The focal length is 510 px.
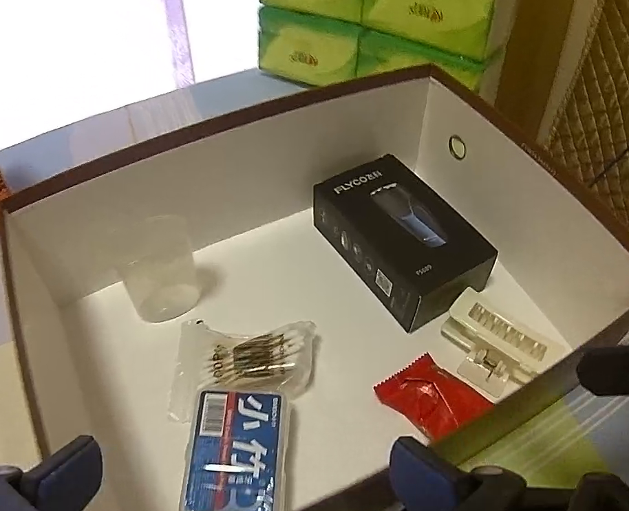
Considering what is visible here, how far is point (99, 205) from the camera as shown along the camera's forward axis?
32.6 centimetres

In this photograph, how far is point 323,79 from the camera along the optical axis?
0.56 meters

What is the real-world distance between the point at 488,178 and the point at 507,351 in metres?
0.14

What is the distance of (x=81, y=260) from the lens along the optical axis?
348 millimetres

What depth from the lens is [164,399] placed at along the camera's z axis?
1.054ft

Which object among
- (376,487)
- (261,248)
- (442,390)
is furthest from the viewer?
(261,248)

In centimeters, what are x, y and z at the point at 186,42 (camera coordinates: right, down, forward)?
(-33.0, -59.2, 129.3)

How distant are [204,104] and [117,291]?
27.2cm

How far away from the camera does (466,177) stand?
412 mm

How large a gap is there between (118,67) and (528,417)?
135.6 cm

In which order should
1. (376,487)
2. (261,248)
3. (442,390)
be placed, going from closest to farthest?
(376,487) < (442,390) < (261,248)

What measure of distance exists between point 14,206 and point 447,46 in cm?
40.2

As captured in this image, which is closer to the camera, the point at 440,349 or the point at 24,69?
the point at 440,349

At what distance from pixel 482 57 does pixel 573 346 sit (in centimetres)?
27.2

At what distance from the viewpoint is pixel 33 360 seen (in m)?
0.23

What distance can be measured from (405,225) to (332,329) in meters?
0.09

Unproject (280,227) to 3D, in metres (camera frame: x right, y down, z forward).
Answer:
(-0.028, -0.023, 0.426)

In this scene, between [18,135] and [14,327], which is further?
[18,135]

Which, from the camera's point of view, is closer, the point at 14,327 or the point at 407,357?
the point at 14,327

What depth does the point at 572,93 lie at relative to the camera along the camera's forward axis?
0.81 m

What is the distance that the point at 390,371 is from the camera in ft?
1.12

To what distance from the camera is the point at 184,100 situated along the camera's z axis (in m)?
0.57

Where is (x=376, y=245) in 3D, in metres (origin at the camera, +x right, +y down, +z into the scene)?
(0.043, -0.007, 0.357)
